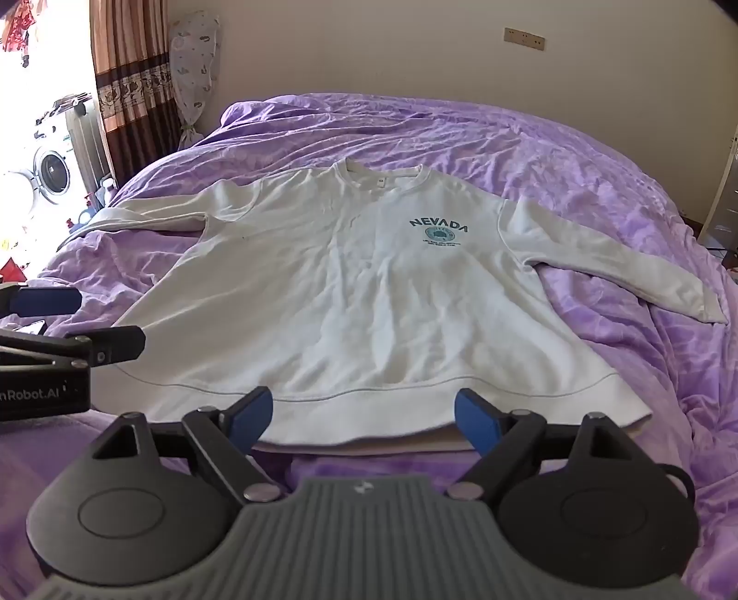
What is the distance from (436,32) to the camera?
1.436 m

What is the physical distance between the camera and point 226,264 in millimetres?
434

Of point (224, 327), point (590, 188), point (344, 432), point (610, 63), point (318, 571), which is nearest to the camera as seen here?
point (318, 571)

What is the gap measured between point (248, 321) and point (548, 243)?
0.467 metres

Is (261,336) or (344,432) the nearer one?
(344,432)

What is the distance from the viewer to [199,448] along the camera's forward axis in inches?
2.70

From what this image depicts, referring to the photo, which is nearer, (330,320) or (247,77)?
(330,320)

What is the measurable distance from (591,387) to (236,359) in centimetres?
30.9

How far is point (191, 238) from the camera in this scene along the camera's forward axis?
483mm

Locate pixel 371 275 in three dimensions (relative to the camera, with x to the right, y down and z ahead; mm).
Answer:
(10, -43, 437)

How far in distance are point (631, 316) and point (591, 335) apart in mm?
107

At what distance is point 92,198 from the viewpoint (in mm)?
1495

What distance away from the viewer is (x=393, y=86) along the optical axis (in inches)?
66.92

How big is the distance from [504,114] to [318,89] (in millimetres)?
1212

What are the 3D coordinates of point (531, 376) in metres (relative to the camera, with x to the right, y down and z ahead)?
(0.135, 0.054, 0.252)

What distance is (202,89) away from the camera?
1663 mm

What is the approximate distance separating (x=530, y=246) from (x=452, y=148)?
40.9 centimetres

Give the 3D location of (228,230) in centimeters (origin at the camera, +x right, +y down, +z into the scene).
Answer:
(-20.8, -12.0, 49.3)

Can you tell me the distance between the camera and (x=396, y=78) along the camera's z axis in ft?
5.462

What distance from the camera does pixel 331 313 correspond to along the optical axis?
385 mm

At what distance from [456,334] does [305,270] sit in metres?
0.217

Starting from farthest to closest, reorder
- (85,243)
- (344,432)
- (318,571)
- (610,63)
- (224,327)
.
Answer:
(610,63) → (85,243) → (224,327) → (344,432) → (318,571)
